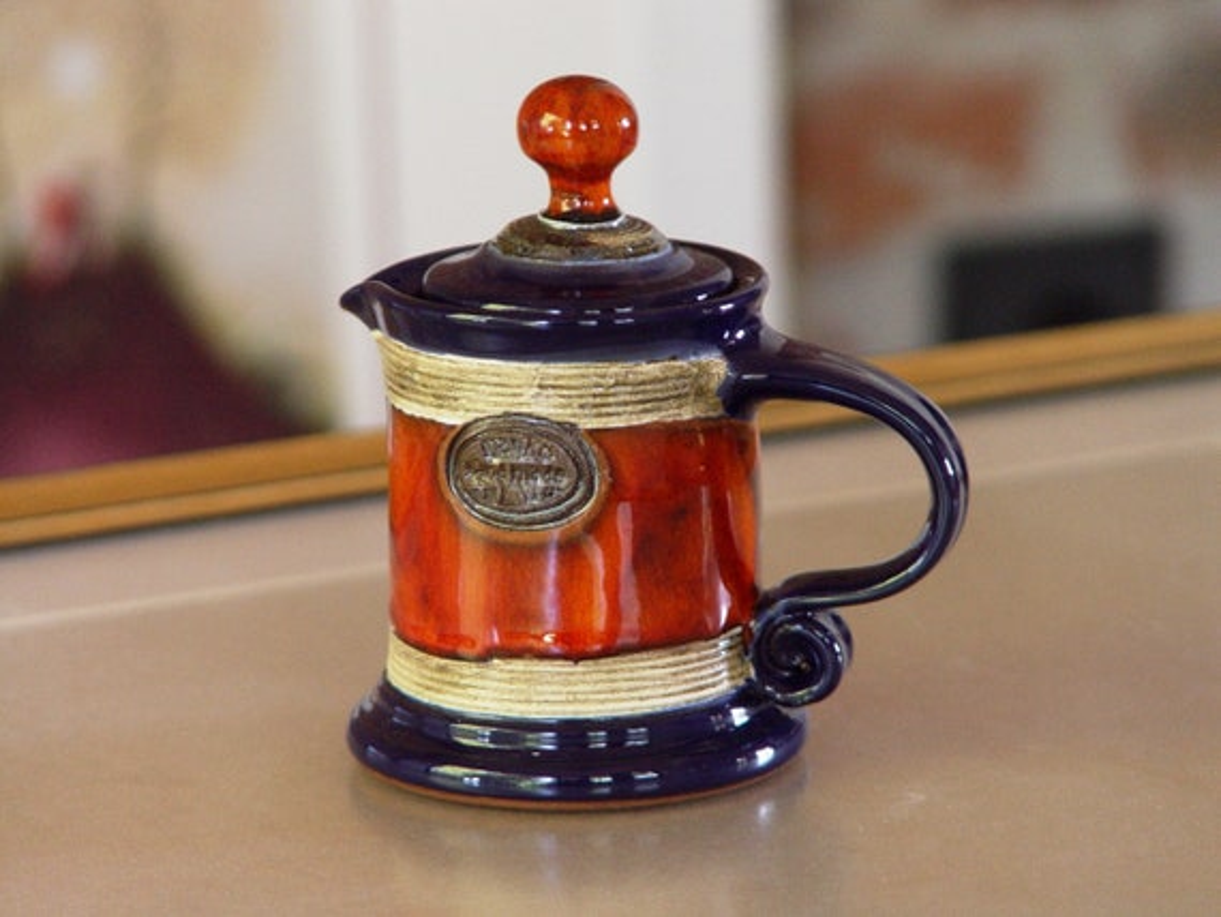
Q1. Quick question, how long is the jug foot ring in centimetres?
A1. 9.9 cm

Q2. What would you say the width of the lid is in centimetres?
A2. 6.5 cm

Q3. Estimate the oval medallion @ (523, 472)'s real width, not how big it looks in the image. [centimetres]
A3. 3.3 cm

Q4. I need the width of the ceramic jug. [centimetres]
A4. 12.4 cm

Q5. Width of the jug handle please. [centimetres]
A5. 5.6 cm

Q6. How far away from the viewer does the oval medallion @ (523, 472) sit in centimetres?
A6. 85.3 cm

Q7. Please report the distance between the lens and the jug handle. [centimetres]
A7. 88.1 cm

